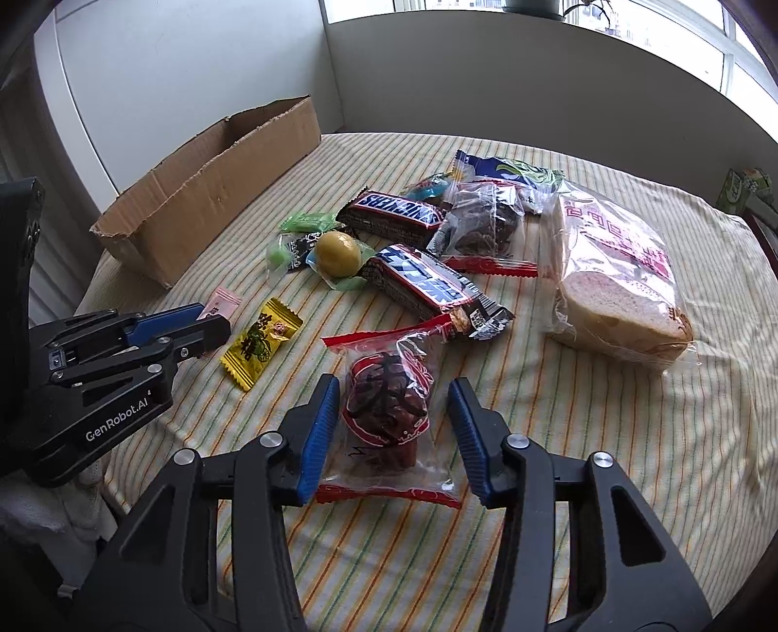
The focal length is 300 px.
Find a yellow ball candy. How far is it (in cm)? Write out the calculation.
Location: (339, 255)
Endpoints: (315, 254), (361, 254)
Span in the image = 361 − 315 = 46 px
Real span ≈ 2.7 cm
Depth = focal length × real span / span in the image = 300 × 2.7 / 46 = 17.6 cm
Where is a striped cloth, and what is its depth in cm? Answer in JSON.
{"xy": [606, 404], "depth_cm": 10.6}
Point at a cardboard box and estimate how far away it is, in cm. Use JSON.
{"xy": [201, 187], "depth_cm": 18.4}
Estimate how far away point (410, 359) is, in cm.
10.6
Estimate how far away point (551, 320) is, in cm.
14.0
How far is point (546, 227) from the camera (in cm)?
16.6
